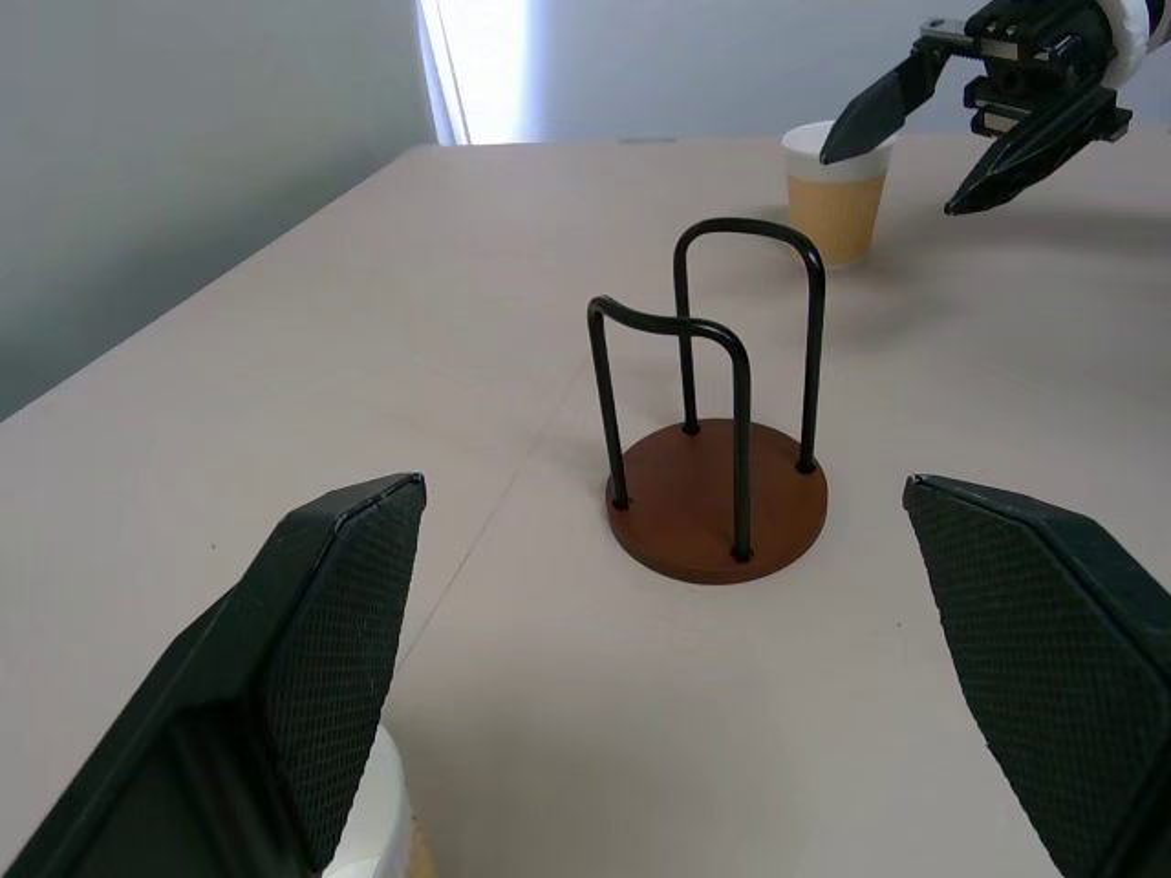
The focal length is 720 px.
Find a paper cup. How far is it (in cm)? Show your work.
Location: (835, 200)
Edge pixels: (790, 184), (879, 205)
Size in the image = √((879 - 790)² + (205 - 184)²) = 91 px
Physical size ≈ 5.9 cm
Distance from the camera = focal length × physical size / size in the image = 720 × 5.9 / 91 = 46.7 cm
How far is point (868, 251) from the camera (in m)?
0.498
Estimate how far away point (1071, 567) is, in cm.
6.9
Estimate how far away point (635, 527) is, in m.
0.326
